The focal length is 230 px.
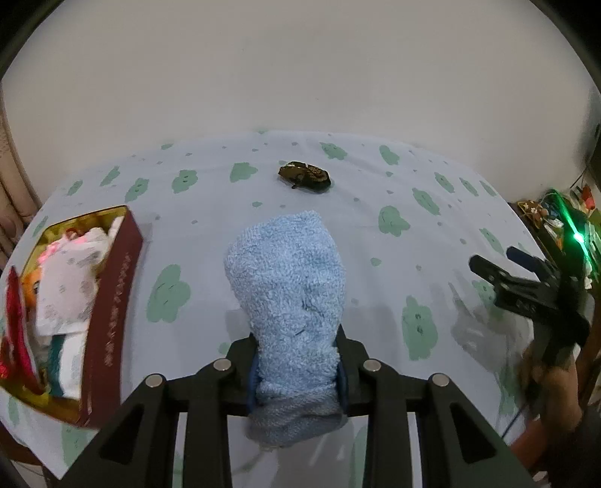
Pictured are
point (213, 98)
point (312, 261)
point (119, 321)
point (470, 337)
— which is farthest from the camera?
point (213, 98)

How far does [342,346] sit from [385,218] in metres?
0.242

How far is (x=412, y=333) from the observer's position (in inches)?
7.40

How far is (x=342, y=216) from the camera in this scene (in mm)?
285

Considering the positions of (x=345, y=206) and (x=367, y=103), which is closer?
(x=345, y=206)

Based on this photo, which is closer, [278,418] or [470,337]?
[278,418]

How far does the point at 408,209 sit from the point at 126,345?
1.276ft

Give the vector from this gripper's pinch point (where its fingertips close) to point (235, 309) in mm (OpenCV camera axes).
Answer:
(-54, 11, 64)

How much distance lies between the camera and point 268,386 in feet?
0.249

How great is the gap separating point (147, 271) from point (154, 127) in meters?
0.373

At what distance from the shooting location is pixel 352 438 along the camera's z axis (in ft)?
0.423

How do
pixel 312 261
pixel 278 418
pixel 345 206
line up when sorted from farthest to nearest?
pixel 345 206
pixel 312 261
pixel 278 418

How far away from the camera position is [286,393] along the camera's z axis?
7.5 centimetres

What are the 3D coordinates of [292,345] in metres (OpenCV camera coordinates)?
(-0.002, 0.034, 0.084)

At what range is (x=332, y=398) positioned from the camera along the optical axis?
0.076 metres

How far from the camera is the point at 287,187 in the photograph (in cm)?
31.9

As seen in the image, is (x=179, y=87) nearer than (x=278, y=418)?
No

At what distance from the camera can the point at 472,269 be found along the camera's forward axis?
0.615 ft

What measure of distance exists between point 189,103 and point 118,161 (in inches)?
8.42

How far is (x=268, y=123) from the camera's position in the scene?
1.383 feet

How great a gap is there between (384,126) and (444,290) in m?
0.403

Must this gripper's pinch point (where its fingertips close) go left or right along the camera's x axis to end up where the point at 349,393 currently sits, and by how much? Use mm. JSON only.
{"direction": "right", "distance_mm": 17}

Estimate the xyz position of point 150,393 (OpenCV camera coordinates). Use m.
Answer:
(-0.048, 0.044, 0.054)

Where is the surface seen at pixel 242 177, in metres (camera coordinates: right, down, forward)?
(-0.083, -0.124, 0.331)

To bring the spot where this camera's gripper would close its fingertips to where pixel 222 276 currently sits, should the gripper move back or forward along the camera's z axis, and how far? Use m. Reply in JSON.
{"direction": "forward", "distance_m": 0.086}

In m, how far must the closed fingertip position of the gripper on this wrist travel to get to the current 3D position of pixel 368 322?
0.093

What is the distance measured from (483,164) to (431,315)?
25.31 inches
